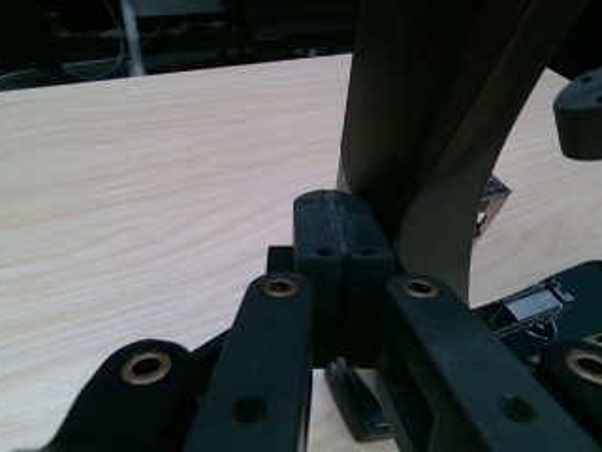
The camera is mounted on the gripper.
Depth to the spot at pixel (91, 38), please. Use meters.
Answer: 1.826
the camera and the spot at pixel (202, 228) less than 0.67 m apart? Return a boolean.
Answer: True
